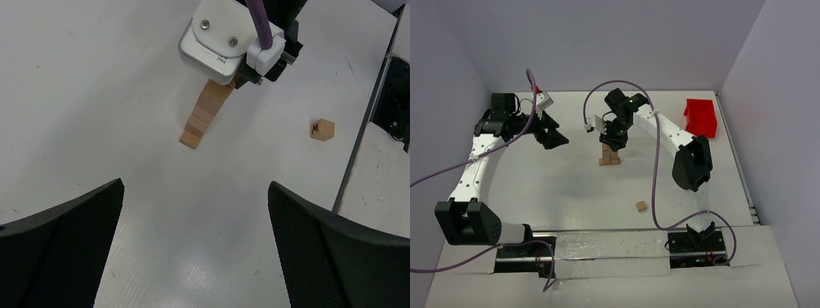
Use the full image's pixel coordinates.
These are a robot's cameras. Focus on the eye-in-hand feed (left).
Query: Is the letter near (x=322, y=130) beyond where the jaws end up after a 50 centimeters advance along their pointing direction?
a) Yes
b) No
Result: b
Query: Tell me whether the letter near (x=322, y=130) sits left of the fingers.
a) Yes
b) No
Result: b
